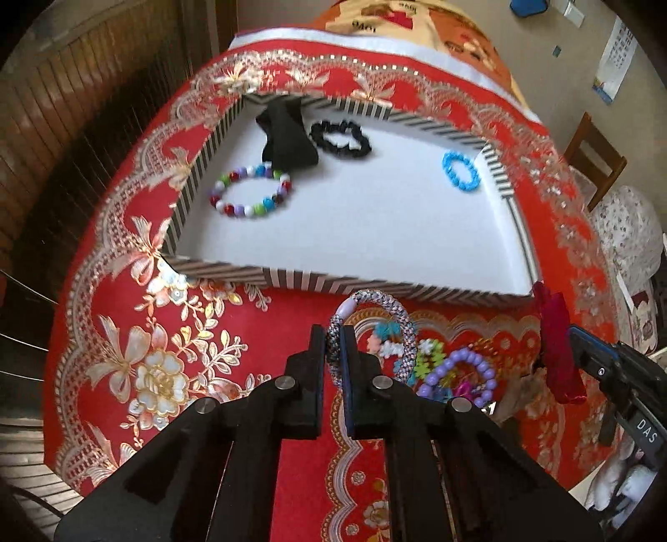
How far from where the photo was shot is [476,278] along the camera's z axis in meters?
0.22

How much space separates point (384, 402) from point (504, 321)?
0.677 ft

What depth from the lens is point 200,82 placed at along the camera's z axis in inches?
11.90

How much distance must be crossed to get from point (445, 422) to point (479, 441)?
14 millimetres

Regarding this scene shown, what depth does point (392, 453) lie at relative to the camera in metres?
0.05

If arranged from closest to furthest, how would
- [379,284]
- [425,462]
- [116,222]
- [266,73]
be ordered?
1. [425,462]
2. [379,284]
3. [116,222]
4. [266,73]

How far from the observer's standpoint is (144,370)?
0.502 ft

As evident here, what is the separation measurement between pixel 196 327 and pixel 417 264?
0.19m

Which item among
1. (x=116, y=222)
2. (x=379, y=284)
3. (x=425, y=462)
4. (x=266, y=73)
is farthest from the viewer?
(x=266, y=73)

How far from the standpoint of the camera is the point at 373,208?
23.4cm

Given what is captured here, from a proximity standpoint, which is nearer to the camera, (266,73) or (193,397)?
(193,397)

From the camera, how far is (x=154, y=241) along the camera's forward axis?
195 millimetres

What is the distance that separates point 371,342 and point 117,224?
0.890 ft

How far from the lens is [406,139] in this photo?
289 millimetres

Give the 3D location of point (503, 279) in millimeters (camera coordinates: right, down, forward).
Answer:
(183, 6, 226)

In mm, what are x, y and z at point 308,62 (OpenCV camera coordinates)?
(-36, -348, 319)

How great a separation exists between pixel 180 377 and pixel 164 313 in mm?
52

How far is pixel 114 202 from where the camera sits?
0.20 metres

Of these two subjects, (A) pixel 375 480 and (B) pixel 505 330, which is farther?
(B) pixel 505 330

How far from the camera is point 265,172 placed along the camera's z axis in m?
0.23

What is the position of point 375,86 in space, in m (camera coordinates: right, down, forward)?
(0.073, -0.300, 0.329)

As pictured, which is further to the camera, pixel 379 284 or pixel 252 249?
pixel 252 249

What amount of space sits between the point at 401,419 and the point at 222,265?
5.44 inches
